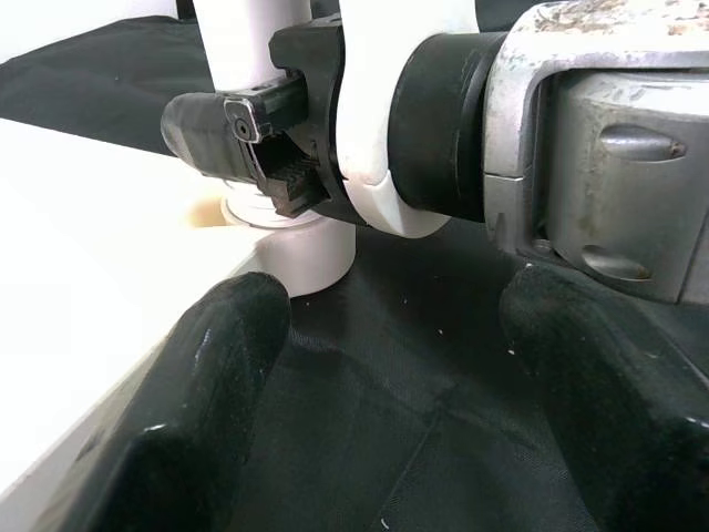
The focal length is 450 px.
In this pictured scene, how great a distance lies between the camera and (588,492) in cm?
6.7

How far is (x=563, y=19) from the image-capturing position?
0.250 ft

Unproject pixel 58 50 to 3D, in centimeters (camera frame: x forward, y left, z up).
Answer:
(43.3, 29.5, 20.9)

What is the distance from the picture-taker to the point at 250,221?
16.5 centimetres

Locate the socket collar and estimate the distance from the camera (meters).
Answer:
(290, 249), 0.171 meters

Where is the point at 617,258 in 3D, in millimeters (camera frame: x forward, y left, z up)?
(77, -45, 1)

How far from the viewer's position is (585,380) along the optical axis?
0.069m

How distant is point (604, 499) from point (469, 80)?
75 mm

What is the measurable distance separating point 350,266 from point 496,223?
0.371 ft

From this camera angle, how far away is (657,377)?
0.058 m

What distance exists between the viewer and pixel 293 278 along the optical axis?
18.1cm

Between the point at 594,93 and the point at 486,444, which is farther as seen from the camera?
the point at 486,444

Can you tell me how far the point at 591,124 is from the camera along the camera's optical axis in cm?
7.4

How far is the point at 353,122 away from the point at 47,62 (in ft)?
1.486

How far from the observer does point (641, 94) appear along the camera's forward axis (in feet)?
0.224

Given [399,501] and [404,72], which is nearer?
[404,72]

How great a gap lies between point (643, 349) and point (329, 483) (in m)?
0.107

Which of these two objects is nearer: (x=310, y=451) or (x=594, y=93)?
(x=594, y=93)
